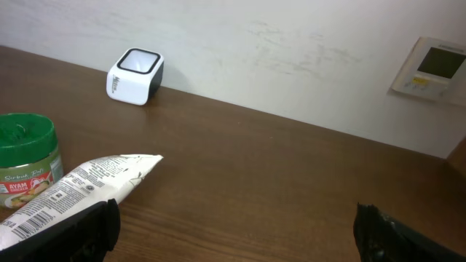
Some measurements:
Which direction in the camera image, right or left, would you advise sending the gripper so it ends up farther from the barcode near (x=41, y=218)?
right
Which half of the photo should I crop off to remove the barcode, right or left?
left
Which side of the photo, top or bottom, should a crop start from so that the green round lid disappears before the barcode?
top
If the image is revealed gradually from the bottom up, which of the green round lid or the barcode appears first?
the barcode
